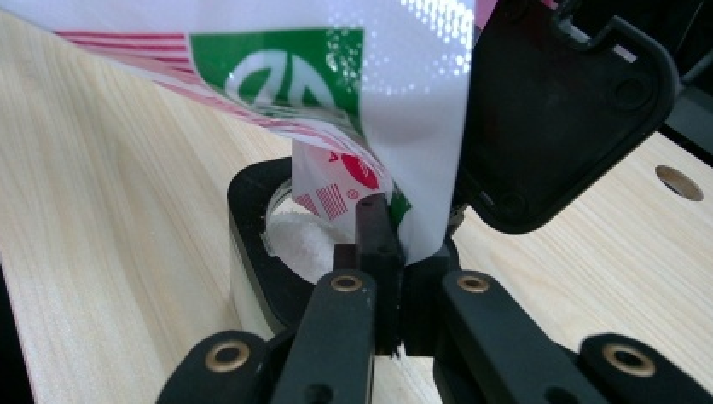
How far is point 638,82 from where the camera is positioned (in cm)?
10.1

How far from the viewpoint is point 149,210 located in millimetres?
213

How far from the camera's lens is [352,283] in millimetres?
73

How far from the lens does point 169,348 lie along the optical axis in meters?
0.17

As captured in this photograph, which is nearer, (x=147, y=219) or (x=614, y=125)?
(x=614, y=125)

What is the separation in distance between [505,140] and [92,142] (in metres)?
0.24

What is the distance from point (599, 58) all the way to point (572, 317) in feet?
0.61

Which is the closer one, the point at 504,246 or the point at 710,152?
the point at 504,246

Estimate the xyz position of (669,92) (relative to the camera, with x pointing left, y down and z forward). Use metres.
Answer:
(-0.082, -0.029, 0.096)

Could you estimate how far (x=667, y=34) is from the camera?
4.967ft

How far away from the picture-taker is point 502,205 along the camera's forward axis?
0.14 metres

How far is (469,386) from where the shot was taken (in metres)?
0.07

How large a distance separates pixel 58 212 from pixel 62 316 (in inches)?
2.45

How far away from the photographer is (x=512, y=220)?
13.4 centimetres

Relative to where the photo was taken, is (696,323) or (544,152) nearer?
(544,152)

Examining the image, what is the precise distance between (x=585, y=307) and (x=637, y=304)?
0.153 feet

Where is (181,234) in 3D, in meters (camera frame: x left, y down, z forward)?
(0.098, 0.018, 0.208)

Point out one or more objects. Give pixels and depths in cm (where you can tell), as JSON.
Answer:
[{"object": "bag", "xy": [336, 74]}, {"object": "black-rimmed jar", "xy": [251, 219], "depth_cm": 12.8}]
